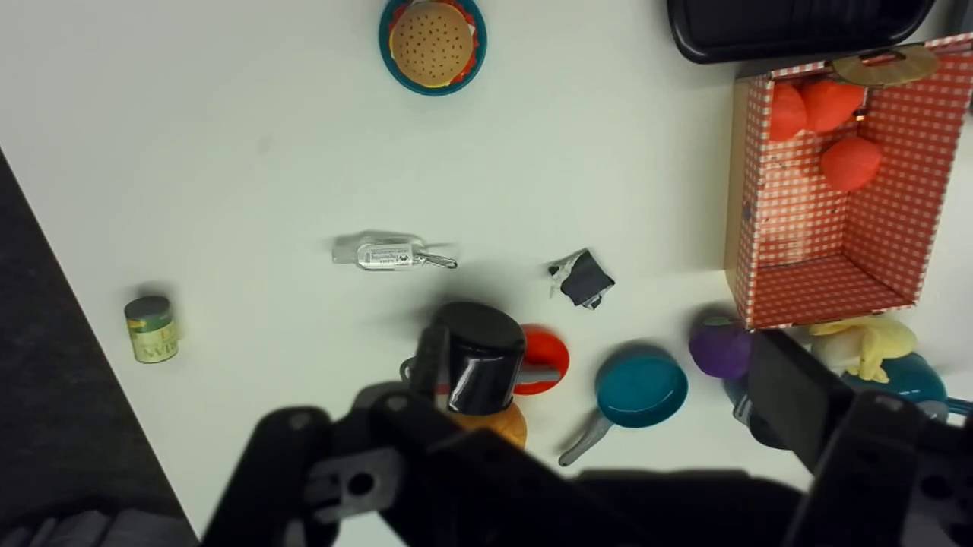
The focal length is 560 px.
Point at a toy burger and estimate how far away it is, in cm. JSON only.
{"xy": [430, 29], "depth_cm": 44.8}
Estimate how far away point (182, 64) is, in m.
0.52
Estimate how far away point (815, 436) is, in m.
0.13
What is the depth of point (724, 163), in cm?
59.8
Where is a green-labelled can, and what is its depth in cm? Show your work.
Pixel: (153, 333)
Opposite edges: (144, 296), (160, 361)
Size in the image = sqrt((160 - 144)**2 + (361 - 296)**2) = 67 px
Real size ~ 7.3 cm
Distance from the camera = focal length * real size / size in the image = 560 * 7.3 / 67 = 61.0 cm
